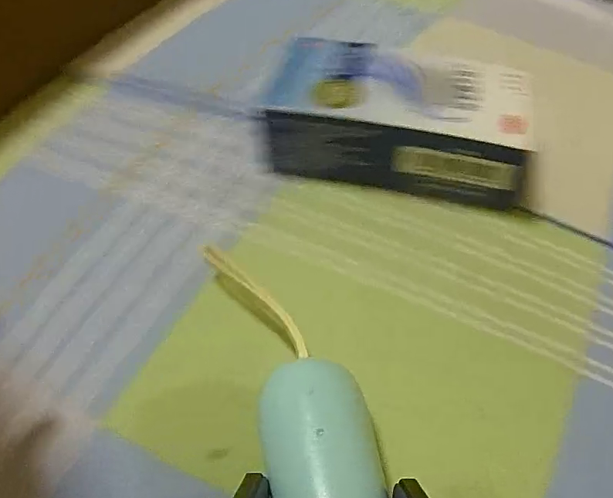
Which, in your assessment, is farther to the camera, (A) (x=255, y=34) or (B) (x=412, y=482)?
(A) (x=255, y=34)

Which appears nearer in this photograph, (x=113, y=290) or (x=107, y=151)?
(x=113, y=290)

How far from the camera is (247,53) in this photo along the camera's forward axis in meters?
0.35

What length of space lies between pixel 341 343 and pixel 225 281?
0.06 meters

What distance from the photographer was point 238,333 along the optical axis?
0.22m

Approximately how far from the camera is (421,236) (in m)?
0.25

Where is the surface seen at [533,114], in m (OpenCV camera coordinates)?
(0.129, -0.082, 0.312)

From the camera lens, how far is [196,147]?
11.47 inches

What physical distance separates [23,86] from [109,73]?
57 mm

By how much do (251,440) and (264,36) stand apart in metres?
0.28

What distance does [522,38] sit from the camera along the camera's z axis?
37.6 centimetres

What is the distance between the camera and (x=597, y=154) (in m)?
0.29

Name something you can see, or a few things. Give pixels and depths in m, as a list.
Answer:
- mint-green handheld fan (324,467): 0.128 m

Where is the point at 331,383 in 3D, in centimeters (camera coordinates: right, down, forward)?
(0.6, 3.5, 14.8)

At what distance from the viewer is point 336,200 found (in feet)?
0.86

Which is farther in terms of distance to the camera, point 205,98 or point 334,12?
point 334,12

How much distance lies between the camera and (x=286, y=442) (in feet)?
0.45

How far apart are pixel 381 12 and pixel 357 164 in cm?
18.9
